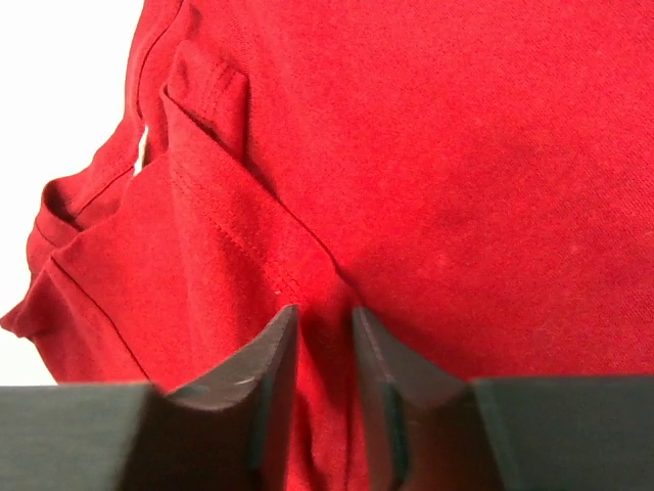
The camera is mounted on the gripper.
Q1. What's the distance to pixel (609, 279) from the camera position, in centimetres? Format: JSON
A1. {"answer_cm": 11.6}

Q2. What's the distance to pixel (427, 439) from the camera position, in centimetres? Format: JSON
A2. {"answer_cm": 5.2}

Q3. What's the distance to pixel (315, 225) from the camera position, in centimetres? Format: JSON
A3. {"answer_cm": 16.0}

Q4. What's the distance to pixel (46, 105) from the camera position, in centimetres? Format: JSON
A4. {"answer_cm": 24.2}

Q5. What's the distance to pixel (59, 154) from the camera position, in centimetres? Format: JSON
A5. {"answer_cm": 24.0}

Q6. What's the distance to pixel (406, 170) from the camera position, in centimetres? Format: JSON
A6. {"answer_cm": 14.3}

